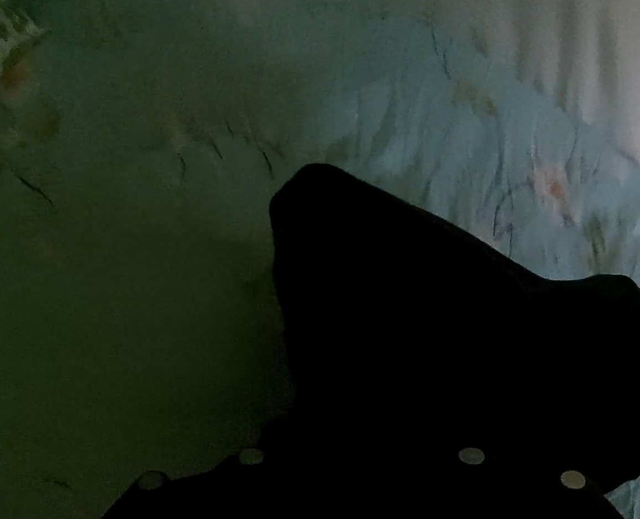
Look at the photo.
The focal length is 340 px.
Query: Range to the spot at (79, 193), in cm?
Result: 17.9 centimetres
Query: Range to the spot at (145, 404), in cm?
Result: 14.9 centimetres
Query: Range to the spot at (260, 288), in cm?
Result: 19.0 centimetres
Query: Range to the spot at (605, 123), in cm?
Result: 40.5 centimetres
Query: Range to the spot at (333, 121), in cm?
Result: 25.0 centimetres
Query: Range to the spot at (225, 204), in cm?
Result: 19.9 centimetres
